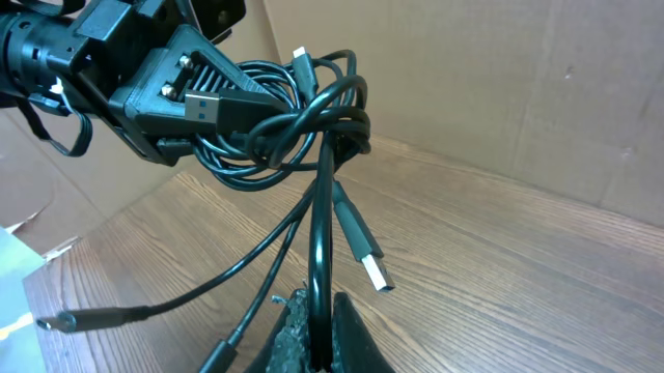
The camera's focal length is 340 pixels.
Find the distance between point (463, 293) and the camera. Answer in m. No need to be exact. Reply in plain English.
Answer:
The estimated depth of point (463, 293) from the camera is 0.51 m.
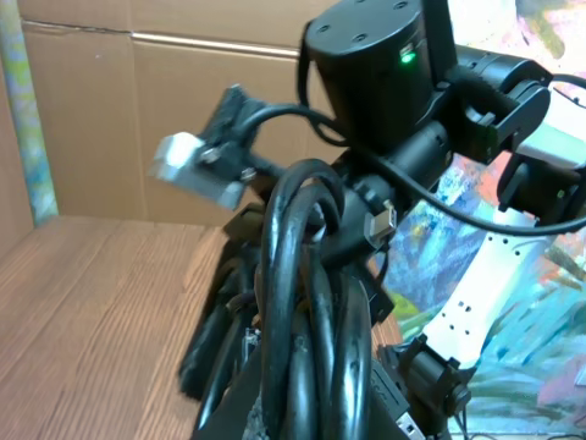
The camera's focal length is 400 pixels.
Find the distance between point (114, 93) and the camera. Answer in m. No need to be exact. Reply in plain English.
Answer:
The estimated depth of point (114, 93) from the camera is 0.88 m.
